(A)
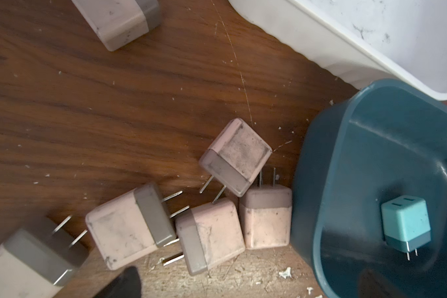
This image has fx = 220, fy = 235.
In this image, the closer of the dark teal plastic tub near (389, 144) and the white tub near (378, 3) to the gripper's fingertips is the dark teal plastic tub.
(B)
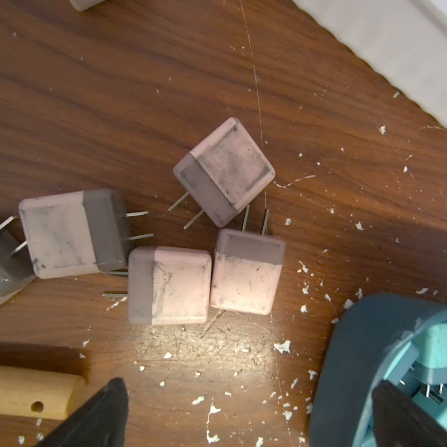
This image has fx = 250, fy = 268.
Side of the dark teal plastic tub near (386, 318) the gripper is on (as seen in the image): left
